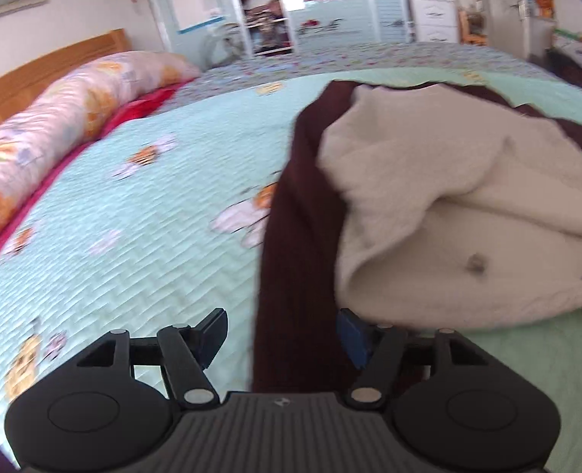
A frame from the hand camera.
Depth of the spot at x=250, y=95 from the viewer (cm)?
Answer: ~69.6 centimeters
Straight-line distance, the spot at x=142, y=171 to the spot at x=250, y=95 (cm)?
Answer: ~38.0 centimeters
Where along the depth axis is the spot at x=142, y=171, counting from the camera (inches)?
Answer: ~18.7 inches
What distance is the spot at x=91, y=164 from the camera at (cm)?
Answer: ~60.6 centimeters
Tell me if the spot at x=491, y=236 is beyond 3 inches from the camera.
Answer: yes
